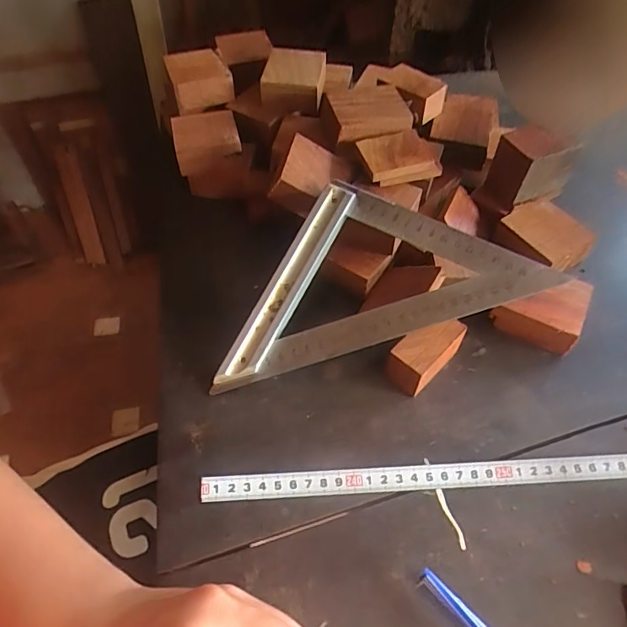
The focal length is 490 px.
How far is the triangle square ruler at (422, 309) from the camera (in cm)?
36.5
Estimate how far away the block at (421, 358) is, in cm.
35.5
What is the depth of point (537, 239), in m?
0.403
